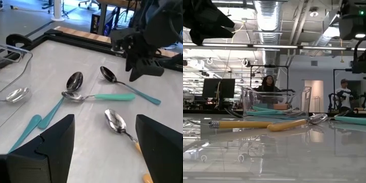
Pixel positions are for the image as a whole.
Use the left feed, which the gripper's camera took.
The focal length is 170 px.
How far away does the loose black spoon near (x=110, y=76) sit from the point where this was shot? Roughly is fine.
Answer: 20 inches
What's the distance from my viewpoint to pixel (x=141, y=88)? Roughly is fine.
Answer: 19 inches
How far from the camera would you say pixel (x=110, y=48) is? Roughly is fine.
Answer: 26 inches
